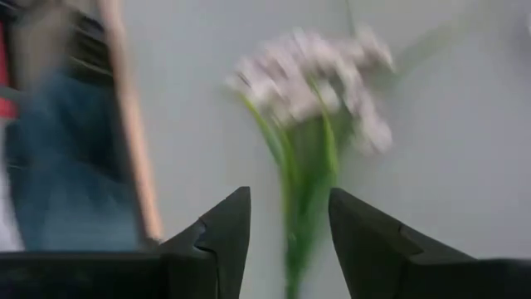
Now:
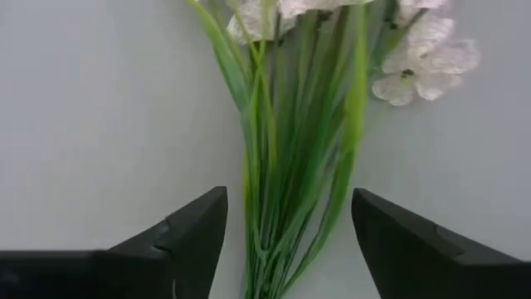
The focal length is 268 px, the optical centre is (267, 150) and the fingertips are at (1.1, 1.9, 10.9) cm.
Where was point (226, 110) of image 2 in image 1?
[270, 164]
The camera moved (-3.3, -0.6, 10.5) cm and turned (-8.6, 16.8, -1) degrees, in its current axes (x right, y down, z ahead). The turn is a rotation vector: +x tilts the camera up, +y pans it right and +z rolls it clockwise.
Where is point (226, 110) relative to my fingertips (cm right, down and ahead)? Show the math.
In image 1: (270, 164)
Lens distortion: too large to triangulate
Depth ≈ 12.2 cm
Right of the camera = (x - centre x) · depth / focal length = (226 - 267) · 12.2 / 268 = -1.9 cm
Down from the camera = (y - centre y) · depth / focal length = (110 - 150) · 12.2 / 268 = -1.8 cm
From the fingertips = (right, down, depth) - fingertips = (-1.9, -1.8, 12.2) - (1.1, 1.9, 10.9) = (-3.0, -3.7, 1.3) cm
Would closing now pinch that exact spot? no
